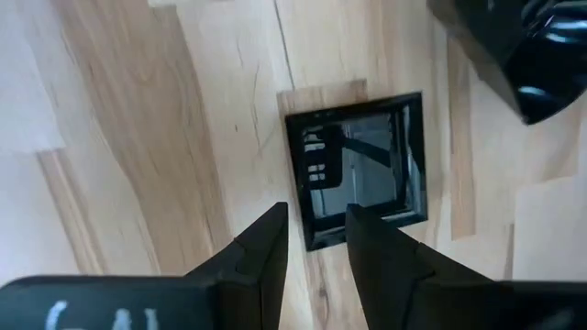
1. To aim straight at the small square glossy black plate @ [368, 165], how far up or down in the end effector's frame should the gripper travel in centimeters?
0.5 centimetres up
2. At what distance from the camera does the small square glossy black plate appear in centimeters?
15.0 centimetres
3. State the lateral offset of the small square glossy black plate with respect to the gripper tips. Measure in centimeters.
2.6 centimetres to the right
